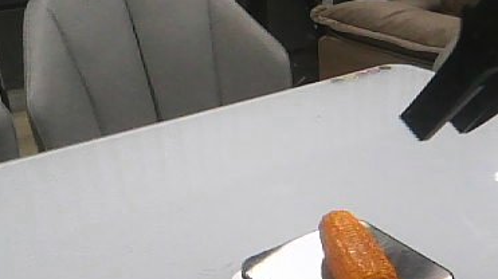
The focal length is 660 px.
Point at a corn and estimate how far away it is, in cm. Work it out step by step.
Location: (359, 264)
Edges: (332, 276), (383, 251)
Apparent size = √((383 - 332)² + (276 - 251)²) = 57 px
True size ≈ 4.3 cm
Depth = focal length × true size / apparent size = 660 × 4.3 / 57 = 49.8 cm
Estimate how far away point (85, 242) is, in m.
0.669
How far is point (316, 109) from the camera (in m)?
1.001
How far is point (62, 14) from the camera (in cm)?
113.5
